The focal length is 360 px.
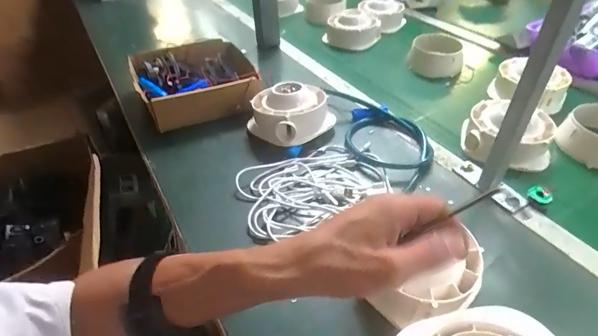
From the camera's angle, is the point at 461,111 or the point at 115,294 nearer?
the point at 115,294

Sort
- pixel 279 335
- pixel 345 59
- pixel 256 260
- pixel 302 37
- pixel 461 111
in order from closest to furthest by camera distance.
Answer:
1. pixel 256 260
2. pixel 279 335
3. pixel 461 111
4. pixel 345 59
5. pixel 302 37

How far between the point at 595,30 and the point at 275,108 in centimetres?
68.5

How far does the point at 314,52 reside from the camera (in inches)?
41.59

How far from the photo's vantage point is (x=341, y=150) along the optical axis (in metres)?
0.623

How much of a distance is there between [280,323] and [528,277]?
11.65 inches

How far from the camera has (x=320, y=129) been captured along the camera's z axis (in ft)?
2.069

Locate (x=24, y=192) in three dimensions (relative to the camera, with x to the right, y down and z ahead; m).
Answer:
(-0.902, 0.080, 1.218)

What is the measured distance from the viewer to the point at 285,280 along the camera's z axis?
240mm

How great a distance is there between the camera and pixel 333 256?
229 mm

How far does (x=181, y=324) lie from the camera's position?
294mm

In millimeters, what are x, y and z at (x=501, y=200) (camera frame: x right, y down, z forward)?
(287, 46, 512)

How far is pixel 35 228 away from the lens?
1.100 metres

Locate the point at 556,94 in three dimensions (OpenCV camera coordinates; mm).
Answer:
(488, -140, 678)

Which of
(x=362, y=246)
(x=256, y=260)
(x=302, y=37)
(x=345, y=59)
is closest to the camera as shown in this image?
(x=362, y=246)

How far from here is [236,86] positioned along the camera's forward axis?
0.688 m

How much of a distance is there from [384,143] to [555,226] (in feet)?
0.891

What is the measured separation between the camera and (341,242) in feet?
0.762

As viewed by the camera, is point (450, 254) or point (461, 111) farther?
point (461, 111)

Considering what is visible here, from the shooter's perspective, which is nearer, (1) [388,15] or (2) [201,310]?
(2) [201,310]

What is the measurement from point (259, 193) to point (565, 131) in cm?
52.9

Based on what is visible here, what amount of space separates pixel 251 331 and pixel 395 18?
0.926 metres

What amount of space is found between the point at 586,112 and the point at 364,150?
376 millimetres
